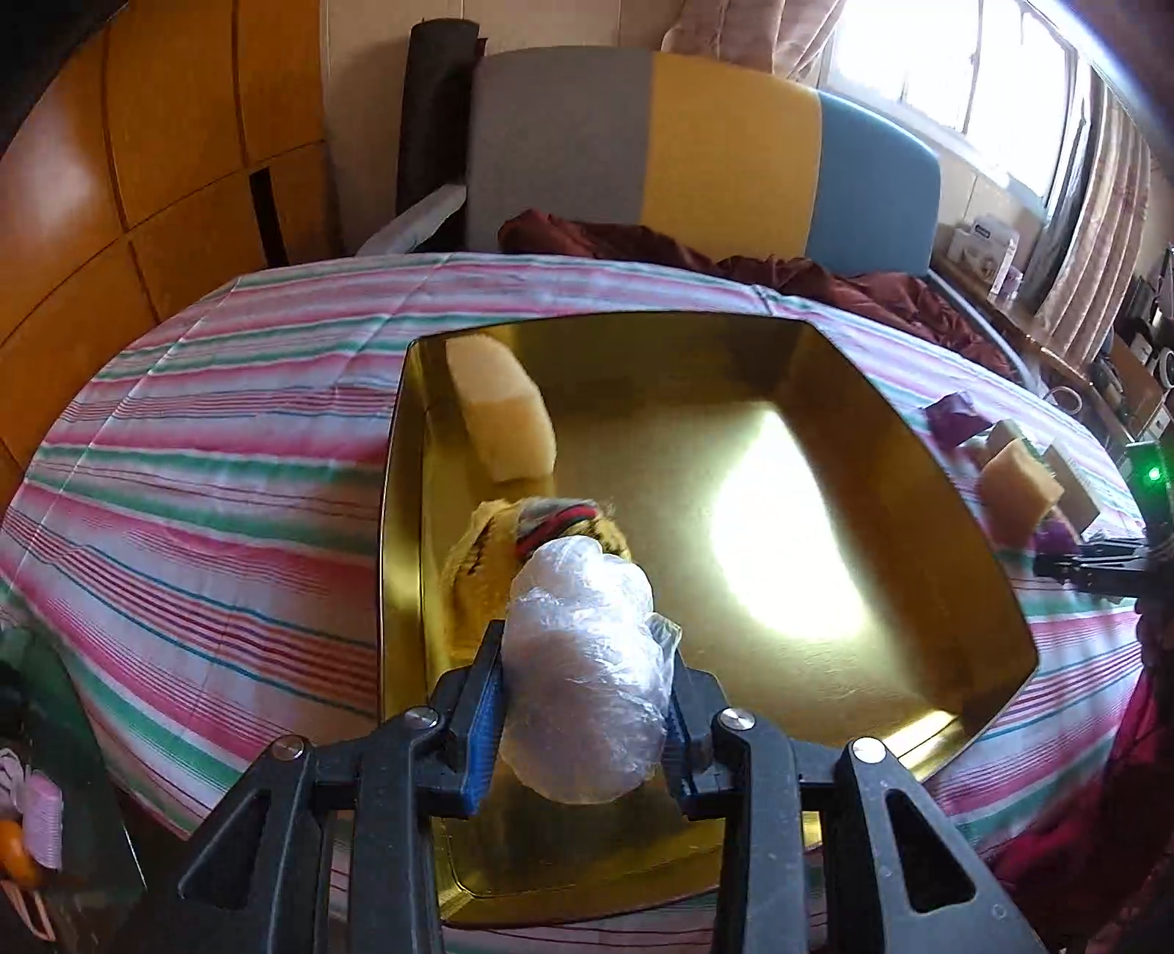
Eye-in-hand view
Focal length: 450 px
depth of the colour-blocked sofa near x=698, y=147
67.2 centimeters
What would you say the width of the pale sponge block near x=503, y=415 is?
3.8 centimeters
When you look at this picture and think about how far things are from the camera, which would you say is nearer, the yellow stuffed toy near x=492, y=558 or the gold tray near x=918, y=456?
the yellow stuffed toy
